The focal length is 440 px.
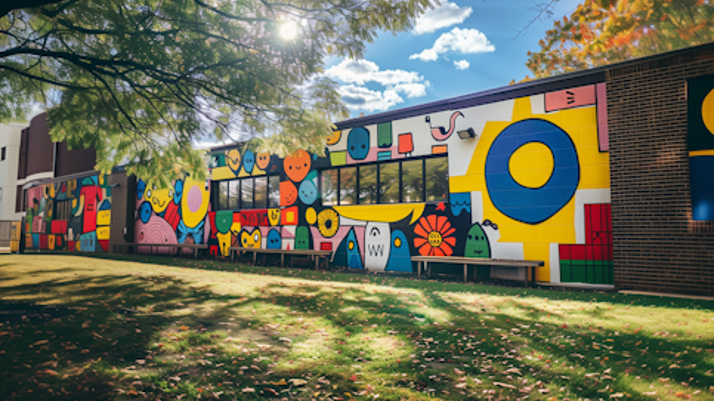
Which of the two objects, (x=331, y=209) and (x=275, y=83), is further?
(x=331, y=209)

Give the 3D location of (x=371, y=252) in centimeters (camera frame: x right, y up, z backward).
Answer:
(47, -159, -1361)

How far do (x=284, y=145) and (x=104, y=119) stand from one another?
375 centimetres

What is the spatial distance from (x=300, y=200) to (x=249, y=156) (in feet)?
11.1

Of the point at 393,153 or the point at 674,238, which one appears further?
the point at 393,153

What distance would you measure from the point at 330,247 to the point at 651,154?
9.35 meters

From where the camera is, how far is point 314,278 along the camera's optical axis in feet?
37.9

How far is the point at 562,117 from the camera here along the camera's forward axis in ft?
33.2

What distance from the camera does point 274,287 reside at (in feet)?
31.3

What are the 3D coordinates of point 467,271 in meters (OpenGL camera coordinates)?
(2.92, -1.85, -11.49)

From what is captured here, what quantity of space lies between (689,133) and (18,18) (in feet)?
43.3

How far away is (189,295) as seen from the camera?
8.33m

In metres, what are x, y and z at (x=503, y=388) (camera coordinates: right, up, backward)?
(1.32, -1.68, -3.96)

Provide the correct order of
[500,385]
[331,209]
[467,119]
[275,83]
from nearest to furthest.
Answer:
1. [500,385]
2. [275,83]
3. [467,119]
4. [331,209]

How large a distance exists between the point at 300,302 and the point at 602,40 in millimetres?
18690

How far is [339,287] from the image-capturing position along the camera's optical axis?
9732 mm

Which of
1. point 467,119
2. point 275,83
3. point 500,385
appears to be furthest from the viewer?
point 467,119

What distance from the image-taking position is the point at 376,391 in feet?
12.8

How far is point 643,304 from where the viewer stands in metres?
7.75

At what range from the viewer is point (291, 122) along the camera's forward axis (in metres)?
9.07

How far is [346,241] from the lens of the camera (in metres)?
14.2

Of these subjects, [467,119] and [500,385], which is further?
[467,119]

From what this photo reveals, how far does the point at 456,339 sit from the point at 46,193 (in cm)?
3099
